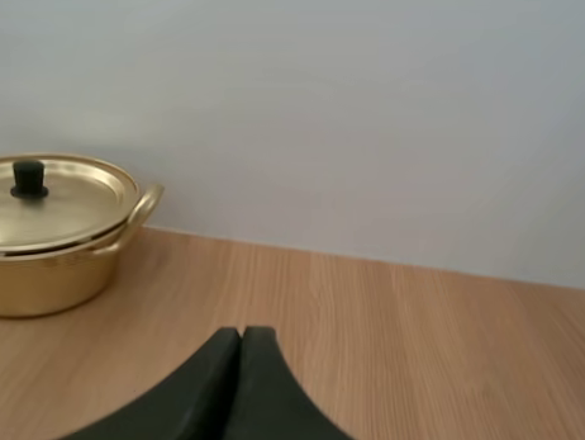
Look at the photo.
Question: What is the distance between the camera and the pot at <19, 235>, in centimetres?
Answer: About 34.7 centimetres.

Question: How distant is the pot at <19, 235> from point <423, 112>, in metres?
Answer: About 0.348 metres.

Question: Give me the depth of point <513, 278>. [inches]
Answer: About 20.8 inches.

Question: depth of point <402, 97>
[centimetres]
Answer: About 44.5 centimetres.

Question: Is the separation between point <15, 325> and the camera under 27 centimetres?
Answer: No.

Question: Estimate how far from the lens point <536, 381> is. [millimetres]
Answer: About 391 millimetres.

